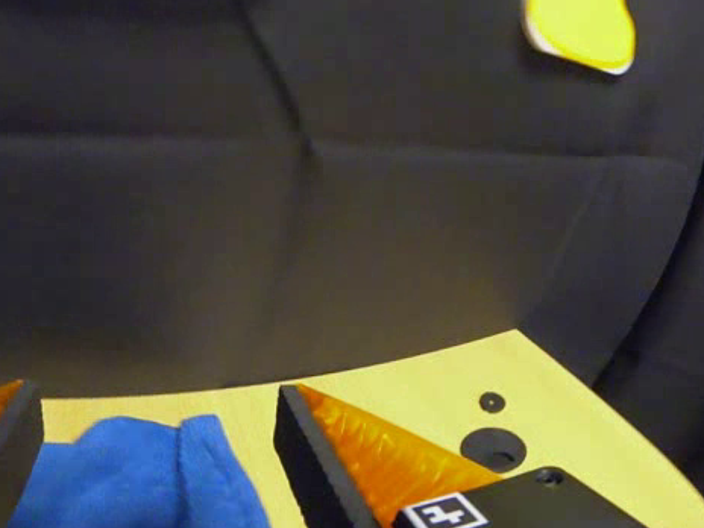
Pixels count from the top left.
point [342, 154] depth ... 26.0 centimetres
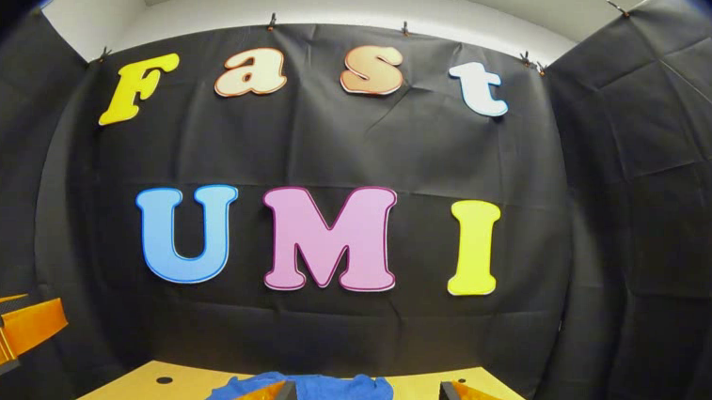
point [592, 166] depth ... 77.5 centimetres
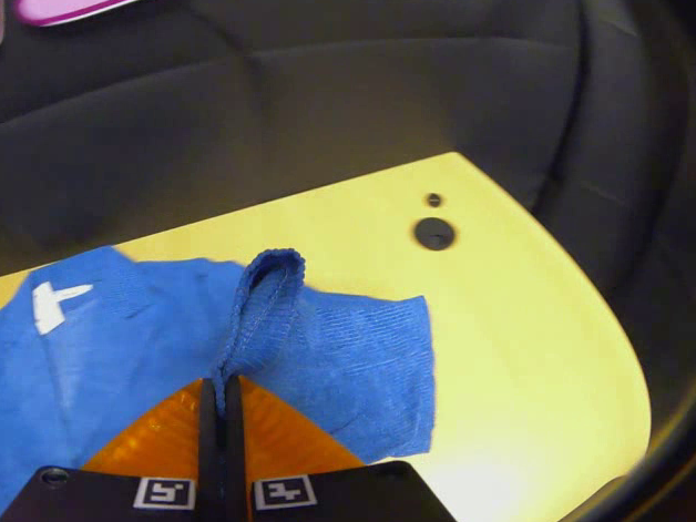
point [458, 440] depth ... 25.0 centimetres
